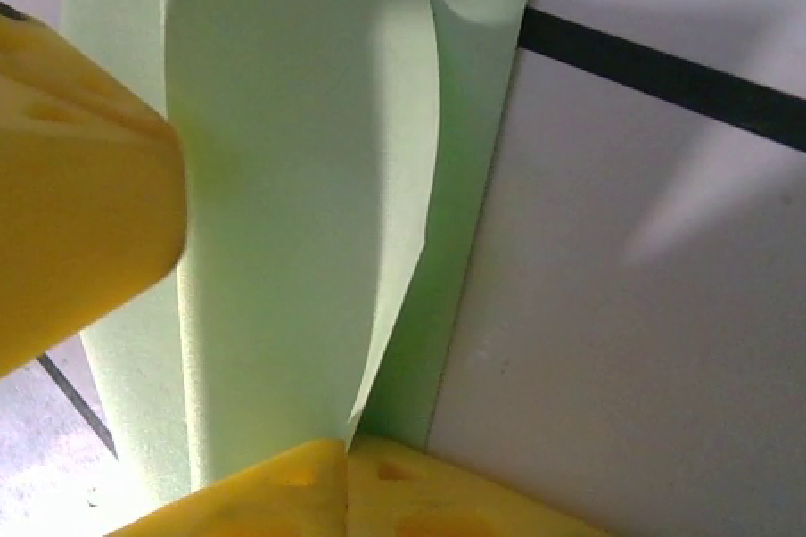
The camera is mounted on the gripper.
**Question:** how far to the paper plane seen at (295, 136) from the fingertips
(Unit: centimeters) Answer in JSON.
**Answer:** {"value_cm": 5}

